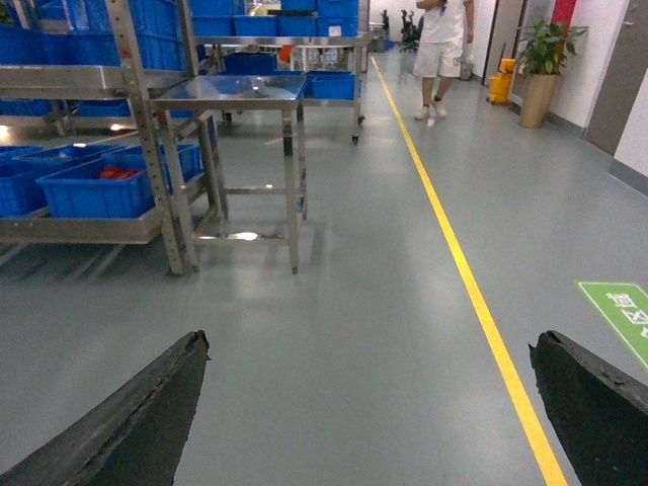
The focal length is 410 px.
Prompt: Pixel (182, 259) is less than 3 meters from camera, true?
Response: Yes.

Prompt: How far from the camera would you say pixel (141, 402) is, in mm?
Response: Around 73 millimeters.

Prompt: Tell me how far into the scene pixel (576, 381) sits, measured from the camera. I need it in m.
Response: Around 0.085 meters.

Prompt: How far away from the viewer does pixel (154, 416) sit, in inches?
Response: Around 2.9 inches.

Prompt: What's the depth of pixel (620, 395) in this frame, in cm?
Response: Around 7.7 centimeters.

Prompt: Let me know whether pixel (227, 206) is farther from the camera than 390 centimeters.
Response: No.

